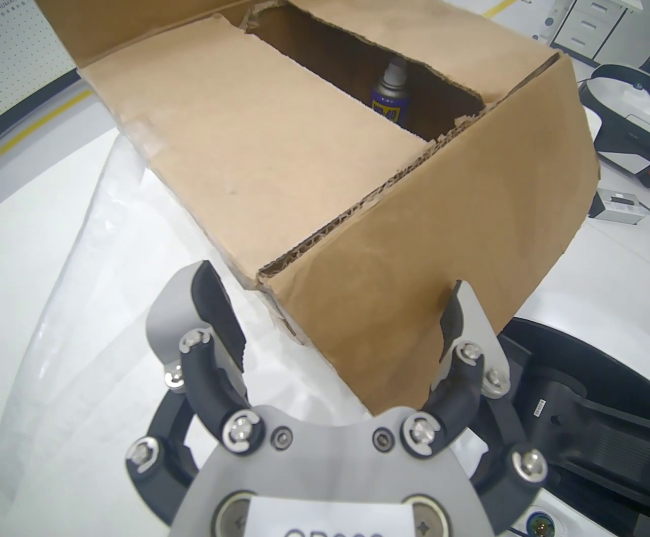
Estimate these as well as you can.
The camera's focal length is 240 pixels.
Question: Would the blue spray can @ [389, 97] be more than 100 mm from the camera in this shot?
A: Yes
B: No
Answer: A

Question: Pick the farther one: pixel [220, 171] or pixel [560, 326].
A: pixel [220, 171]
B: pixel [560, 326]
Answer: B

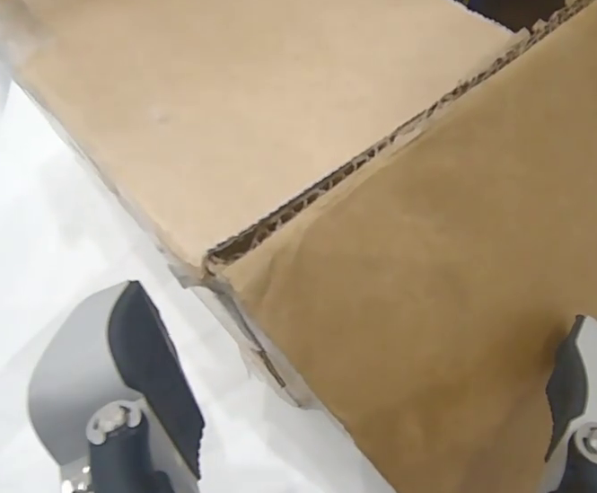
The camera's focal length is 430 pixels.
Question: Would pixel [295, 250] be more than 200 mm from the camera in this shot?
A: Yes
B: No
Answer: B

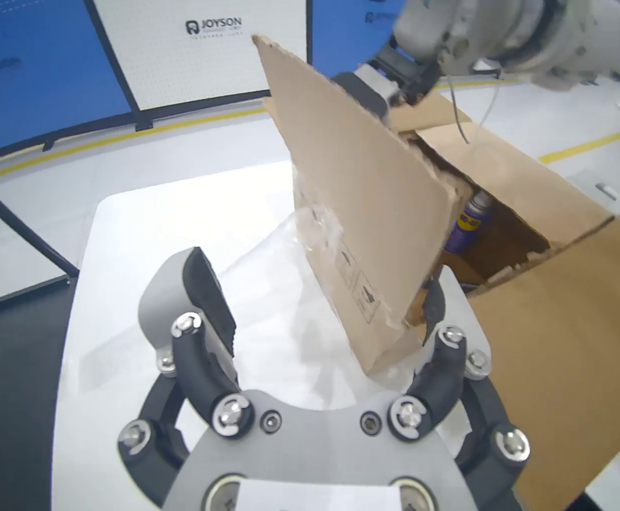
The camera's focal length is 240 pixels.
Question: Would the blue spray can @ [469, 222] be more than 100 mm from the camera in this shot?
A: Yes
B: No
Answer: A

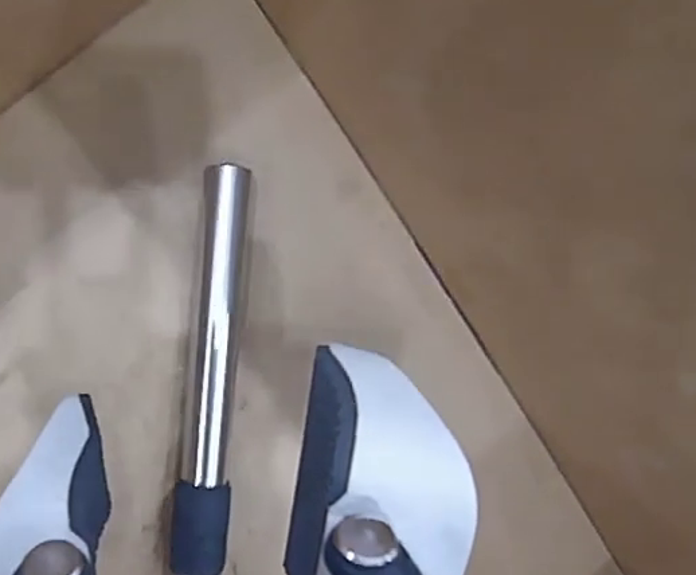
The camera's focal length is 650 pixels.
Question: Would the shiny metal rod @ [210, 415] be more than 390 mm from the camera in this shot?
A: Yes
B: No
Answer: B

